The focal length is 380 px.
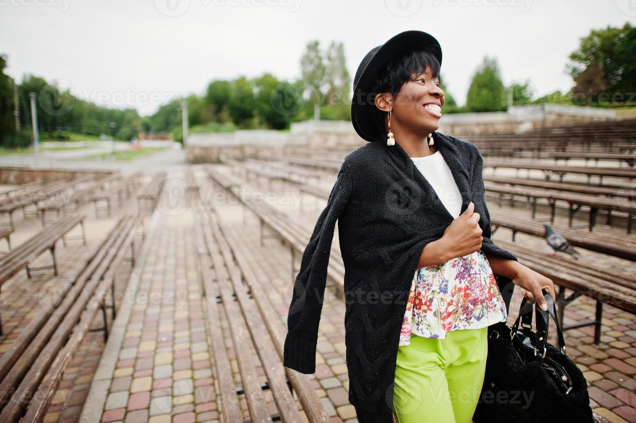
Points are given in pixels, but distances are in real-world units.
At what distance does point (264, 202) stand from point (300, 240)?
296 centimetres

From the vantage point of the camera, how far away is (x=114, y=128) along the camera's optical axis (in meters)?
20.8

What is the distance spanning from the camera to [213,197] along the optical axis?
10291 millimetres

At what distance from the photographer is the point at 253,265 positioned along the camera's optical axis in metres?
5.05

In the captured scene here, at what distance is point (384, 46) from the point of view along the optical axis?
1.22 meters

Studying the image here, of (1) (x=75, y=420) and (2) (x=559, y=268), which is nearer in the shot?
(1) (x=75, y=420)

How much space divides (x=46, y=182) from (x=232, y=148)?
10.2 meters

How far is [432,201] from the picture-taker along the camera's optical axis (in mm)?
1237

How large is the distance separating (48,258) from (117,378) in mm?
3764

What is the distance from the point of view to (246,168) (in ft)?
46.6

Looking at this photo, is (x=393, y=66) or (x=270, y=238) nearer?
(x=393, y=66)

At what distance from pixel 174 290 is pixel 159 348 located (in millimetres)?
1269

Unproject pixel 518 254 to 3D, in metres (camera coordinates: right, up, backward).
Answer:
(1.70, -0.37, -3.25)

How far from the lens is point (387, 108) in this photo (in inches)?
51.4

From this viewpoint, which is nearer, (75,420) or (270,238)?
(75,420)

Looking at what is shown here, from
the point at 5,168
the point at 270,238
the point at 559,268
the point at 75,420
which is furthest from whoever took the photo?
the point at 5,168

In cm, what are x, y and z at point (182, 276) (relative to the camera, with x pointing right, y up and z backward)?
(-167, -80, -472)

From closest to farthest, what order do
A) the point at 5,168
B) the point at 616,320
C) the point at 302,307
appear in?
the point at 302,307, the point at 616,320, the point at 5,168

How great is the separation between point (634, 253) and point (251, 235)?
5199 mm

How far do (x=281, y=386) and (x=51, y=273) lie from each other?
4.39m

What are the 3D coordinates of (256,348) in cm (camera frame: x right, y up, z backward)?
(-36, -81, -228)

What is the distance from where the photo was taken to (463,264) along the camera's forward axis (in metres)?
1.29

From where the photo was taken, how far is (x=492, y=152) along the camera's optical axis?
12514 millimetres
